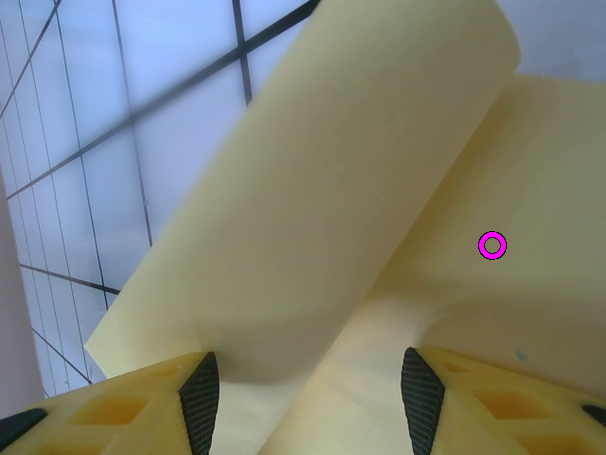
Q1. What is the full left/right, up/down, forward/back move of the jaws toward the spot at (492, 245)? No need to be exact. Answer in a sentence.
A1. I can touch the spot at (492, 245) with my fingertips by moving 4 cm right, 3 cm up and 0 cm forward.

